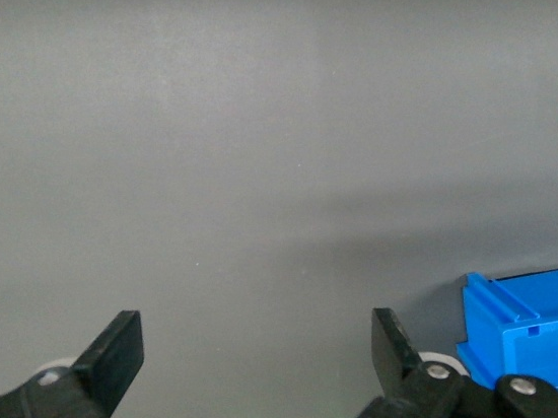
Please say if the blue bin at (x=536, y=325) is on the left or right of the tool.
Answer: From what I can see, right.
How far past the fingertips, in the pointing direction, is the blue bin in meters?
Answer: Looks like 0.269 metres.
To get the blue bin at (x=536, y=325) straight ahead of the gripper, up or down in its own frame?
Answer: It's down in the gripper's frame.
